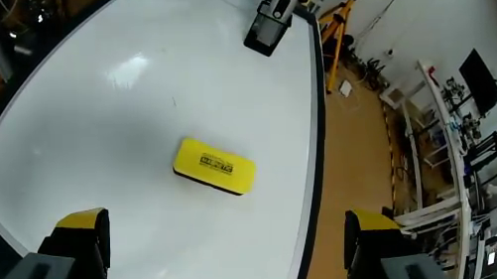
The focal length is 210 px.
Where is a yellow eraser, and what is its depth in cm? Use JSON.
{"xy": [227, 172], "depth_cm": 28.1}
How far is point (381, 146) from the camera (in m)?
1.640
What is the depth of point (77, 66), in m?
0.318
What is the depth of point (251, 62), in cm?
44.4
